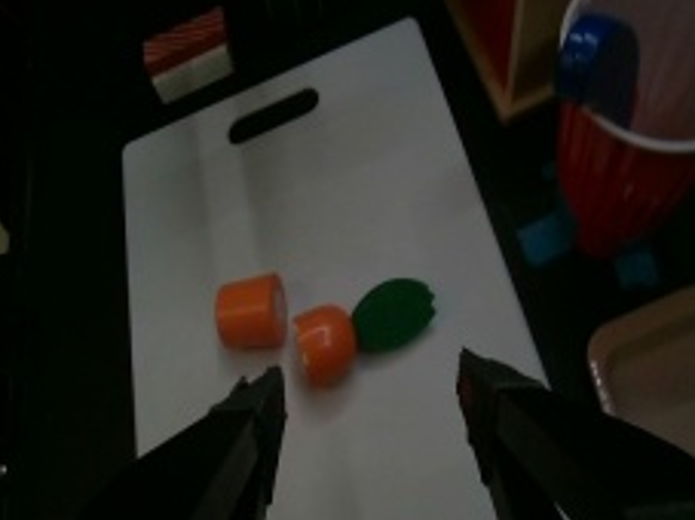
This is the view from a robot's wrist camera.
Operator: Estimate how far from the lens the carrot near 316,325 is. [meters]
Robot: 0.303
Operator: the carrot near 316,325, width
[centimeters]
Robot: 3.7
